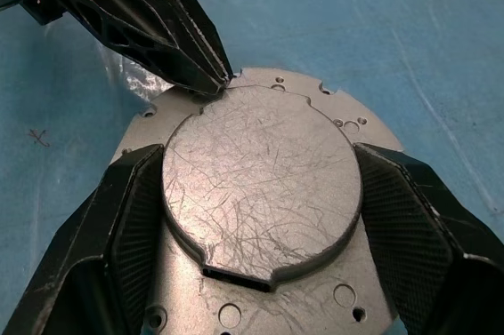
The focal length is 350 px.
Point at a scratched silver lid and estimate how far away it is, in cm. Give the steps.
Pixel: (263, 179)
Edge pixels: (205, 107), (318, 266)
Size in pixels = √((318 - 205)² + (266 - 107)²) = 195 px
Actual size ≈ 5.4 cm
Distance from the camera = focal length · actual size / size in pixels = 350 · 5.4 / 195 = 9.7 cm
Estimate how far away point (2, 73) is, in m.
0.18
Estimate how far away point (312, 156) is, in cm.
9.6
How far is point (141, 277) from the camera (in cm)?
7.6
